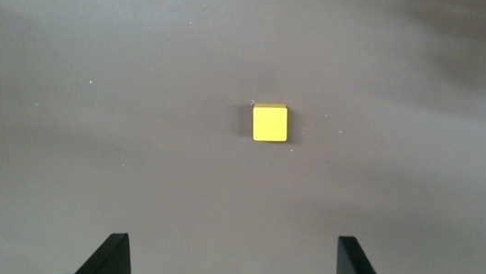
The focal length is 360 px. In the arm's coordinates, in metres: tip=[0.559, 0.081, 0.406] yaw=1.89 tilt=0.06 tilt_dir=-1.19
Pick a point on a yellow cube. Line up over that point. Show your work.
Yellow cube: pixel (271, 116)
Spot straight below the gripper: (266, 127)
Error right in the picture ≈ 0.008 m
Error up in the picture ≈ 0.015 m
Picture right, in the arm's axes = (cos(yaw), sin(yaw)) = (cos(1.89), sin(1.89)) = (-0.314, 0.949)
Picture up, in the arm's axes = (-sin(yaw), cos(yaw)) = (-0.949, -0.314)
Move = error right · picture right + error up · picture up = 0.008 · (-0.314, 0.949) + 0.015 · (-0.949, -0.314) = (-0.017, 0.003) m
Target = tip + move = (0.559, 0.081) + (-0.017, 0.003) = (0.542, 0.084) m
Distance to move = √((-0.017)² + 0.003²) = 0.017 m
Already lined up (within 0.02 m)? 0.017 < 0.02, so yes
